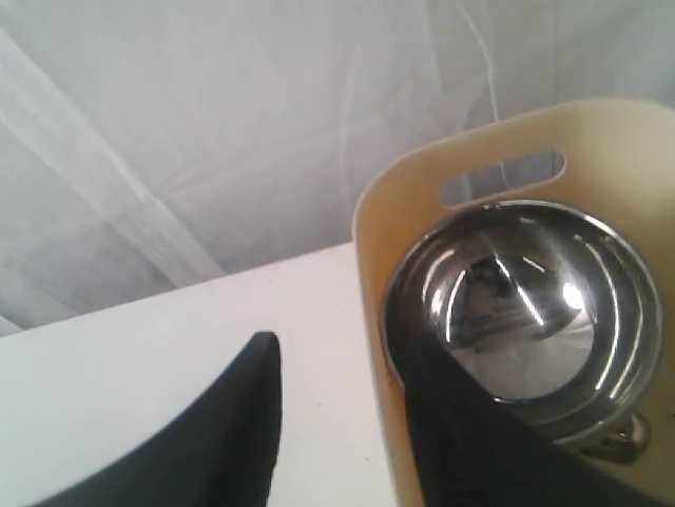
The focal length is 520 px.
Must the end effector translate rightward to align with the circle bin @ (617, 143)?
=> yes
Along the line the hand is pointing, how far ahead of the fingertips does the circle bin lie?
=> 0.185 m
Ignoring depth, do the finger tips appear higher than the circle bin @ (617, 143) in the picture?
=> no
